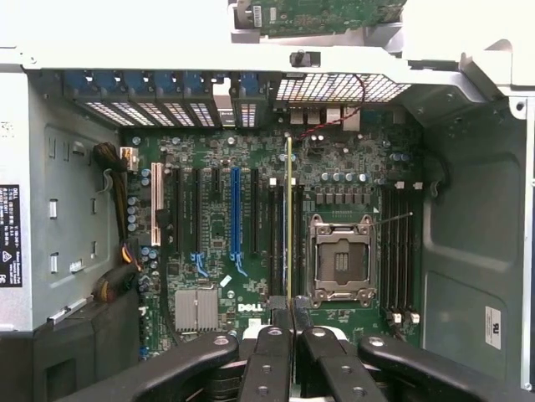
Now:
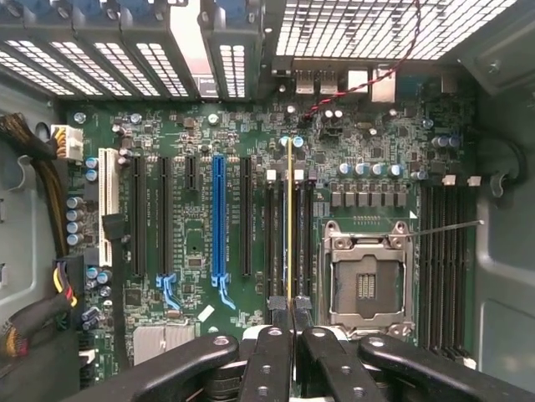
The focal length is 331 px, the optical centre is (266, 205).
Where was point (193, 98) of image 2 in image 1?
[217, 126]
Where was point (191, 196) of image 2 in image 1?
[215, 196]
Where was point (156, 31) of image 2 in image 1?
[204, 98]
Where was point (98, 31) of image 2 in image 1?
[170, 98]
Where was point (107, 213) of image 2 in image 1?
[157, 208]
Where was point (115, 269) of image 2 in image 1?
[162, 248]
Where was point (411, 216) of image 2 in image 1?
[375, 211]
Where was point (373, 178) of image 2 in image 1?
[346, 184]
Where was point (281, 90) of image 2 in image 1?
[279, 121]
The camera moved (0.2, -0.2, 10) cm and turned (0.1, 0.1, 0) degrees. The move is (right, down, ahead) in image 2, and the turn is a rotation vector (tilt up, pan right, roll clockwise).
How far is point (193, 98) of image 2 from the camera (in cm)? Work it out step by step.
Match in image 1: (217, 126)
Lens distortion: small
Without the rotation = (217, 126) rotated by (-0.1, -0.1, 0) degrees = (216, 127)
Disparity in y = 127 - 98 = 29 px
Pixels from centre = 127 - 205 = -78 px
Depth = (focal length × move down - pixels from centre × move ahead) / disparity = (331 × (-0.2) - (-78) × 10) / 29 = (-66.2 - (-780)) / 29 = 713.8 / 29 = 24.6 cm
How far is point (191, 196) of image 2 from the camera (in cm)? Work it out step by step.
Match in image 1: (215, 196)
Lens distortion: small
Without the rotation = (215, 196) rotated by (-0.1, -0.1, 0) degrees = (214, 197)
Disparity in x = 214 - 191 = 23 px
Pixels from centre = 214 - 266 = -52 px
Depth = (focal length × move right - pixels from centre × move ahead) / disparity = (331 × 0.2 - (-52) × 10) / 23 = (66.2 - (-520)) / 23 = 586.2 / 23 = 25.5 cm
